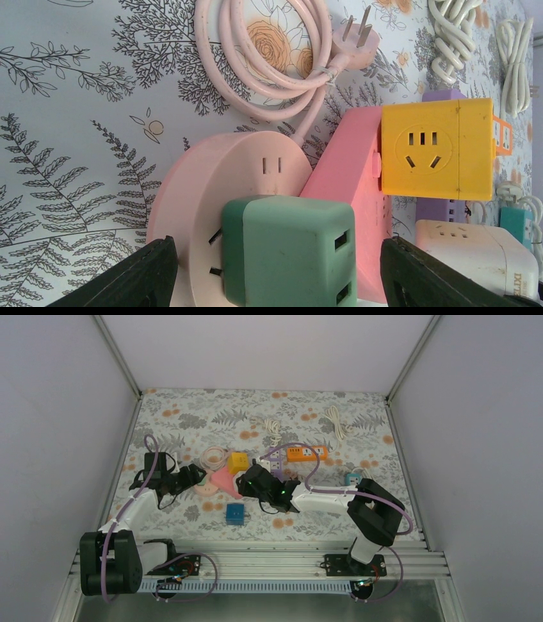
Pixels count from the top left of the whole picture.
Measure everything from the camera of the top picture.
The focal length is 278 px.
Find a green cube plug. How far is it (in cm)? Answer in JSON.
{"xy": [288, 250], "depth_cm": 8.8}
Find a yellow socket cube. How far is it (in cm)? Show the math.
Pixel: (435, 147)
Edges: (438, 101), (438, 197)
Size in the image = 197 - 101 = 96 px
True size ≈ 5.8 cm
Depth = focal length · true size / size in the image = 278 · 5.8 / 96 = 16.8 cm
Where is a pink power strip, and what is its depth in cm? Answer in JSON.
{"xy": [353, 166], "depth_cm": 15.8}
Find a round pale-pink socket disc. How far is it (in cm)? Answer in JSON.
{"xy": [212, 185], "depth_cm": 10.5}
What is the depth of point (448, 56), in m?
0.32
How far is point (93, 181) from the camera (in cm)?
12.6
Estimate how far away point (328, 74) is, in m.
0.20
